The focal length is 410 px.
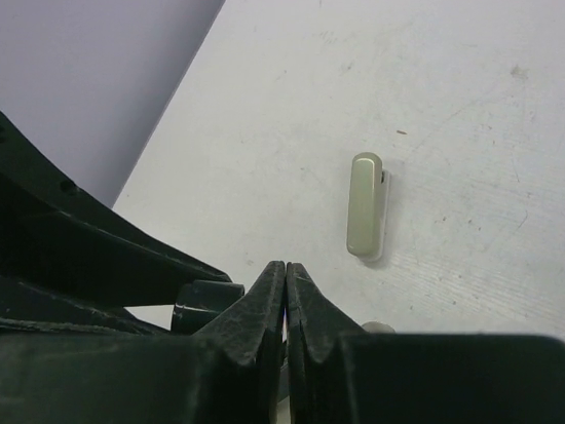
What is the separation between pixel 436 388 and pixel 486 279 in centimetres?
37.6

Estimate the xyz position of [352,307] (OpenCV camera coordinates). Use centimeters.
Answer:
(7.2, 9.8, 41.1)

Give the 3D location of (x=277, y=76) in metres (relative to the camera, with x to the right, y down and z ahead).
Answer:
(-0.006, -0.189, 0.569)

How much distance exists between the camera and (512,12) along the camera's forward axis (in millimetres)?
434

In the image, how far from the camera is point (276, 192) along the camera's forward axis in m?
0.50

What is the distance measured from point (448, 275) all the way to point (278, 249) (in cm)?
18.9

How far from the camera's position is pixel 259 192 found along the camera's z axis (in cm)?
51.7

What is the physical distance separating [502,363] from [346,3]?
60.4cm

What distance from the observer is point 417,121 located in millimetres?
445

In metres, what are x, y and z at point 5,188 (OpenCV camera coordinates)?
(-0.104, -0.009, 0.153)

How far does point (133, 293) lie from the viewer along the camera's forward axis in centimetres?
16.7

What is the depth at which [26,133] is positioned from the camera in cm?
57.3

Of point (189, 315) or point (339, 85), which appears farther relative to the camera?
point (339, 85)

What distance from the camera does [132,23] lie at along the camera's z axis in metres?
0.64

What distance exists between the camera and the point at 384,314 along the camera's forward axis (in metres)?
0.39

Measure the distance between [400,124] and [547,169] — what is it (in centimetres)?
15.4

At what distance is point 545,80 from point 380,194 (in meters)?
0.20

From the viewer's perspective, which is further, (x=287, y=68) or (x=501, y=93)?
(x=287, y=68)

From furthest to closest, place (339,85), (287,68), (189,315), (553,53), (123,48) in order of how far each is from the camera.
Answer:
(123,48) → (287,68) → (339,85) → (553,53) → (189,315)

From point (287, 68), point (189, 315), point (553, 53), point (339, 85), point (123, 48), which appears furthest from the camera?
point (123, 48)

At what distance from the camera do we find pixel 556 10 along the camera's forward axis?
1.348 ft

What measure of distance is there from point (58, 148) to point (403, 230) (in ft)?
1.69

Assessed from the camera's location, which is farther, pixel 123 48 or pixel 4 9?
pixel 123 48
